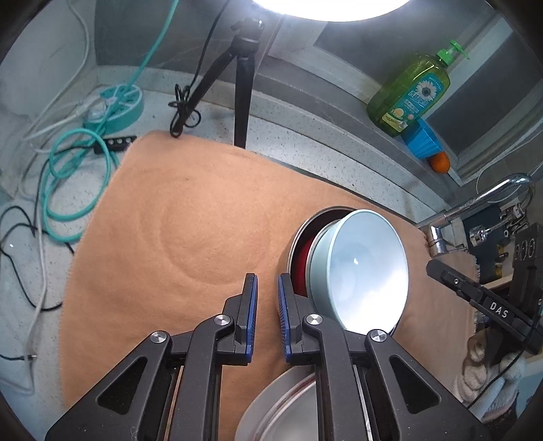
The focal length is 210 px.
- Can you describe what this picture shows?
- A robot gripper hovers over bowls stacked on their sides on a tan mat beside a sink, with a soap bottle, a lamp and cables around them.
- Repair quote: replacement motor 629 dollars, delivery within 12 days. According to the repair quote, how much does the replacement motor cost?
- The replacement motor costs 629 dollars.
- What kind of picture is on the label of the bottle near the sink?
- Flowers
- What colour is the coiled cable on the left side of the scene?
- Teal
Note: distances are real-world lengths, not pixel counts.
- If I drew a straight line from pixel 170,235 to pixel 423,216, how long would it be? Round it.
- Approximately 0.59 meters
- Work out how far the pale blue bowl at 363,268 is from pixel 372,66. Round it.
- Approximately 0.44 meters
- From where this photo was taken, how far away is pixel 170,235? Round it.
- Approximately 0.19 meters
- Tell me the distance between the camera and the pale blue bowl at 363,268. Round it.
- Approximately 0.17 meters
